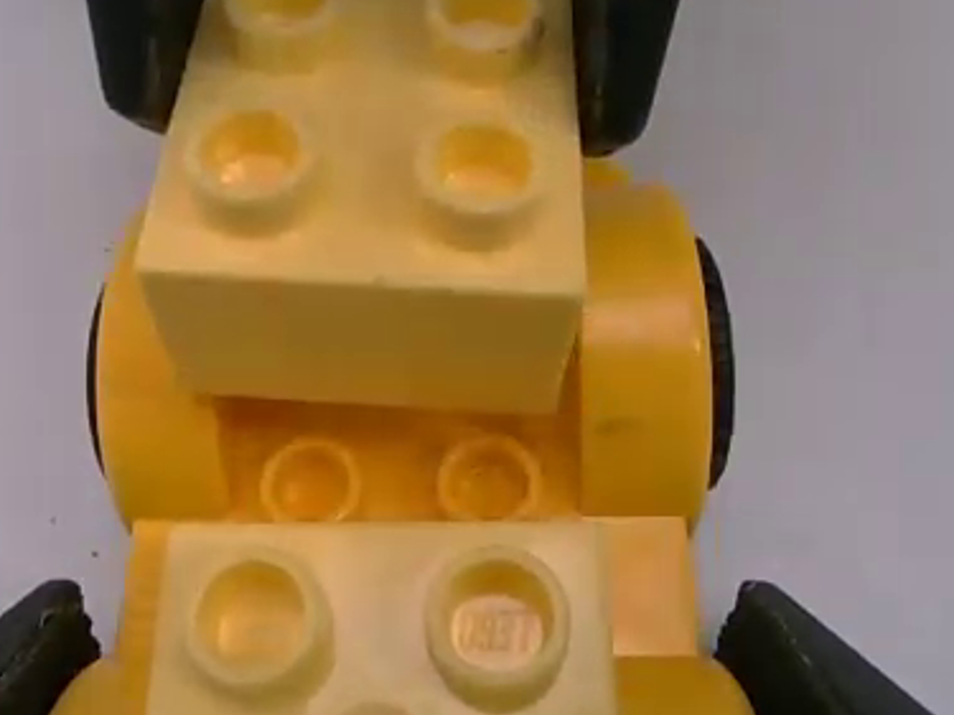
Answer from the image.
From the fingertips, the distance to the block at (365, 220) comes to 1.8 inches.
